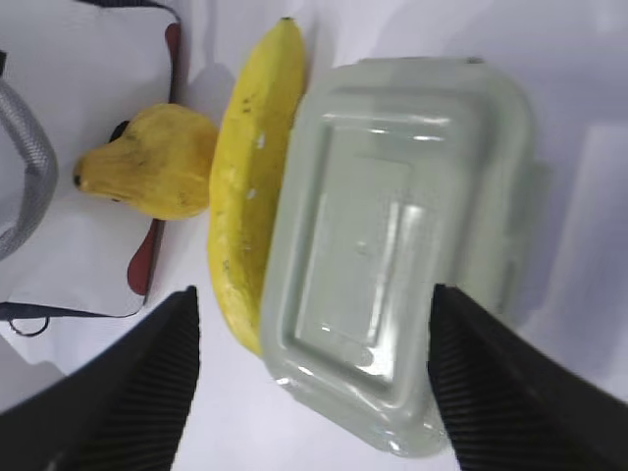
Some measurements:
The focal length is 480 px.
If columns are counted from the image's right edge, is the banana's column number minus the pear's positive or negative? negative
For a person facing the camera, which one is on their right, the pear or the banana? the pear
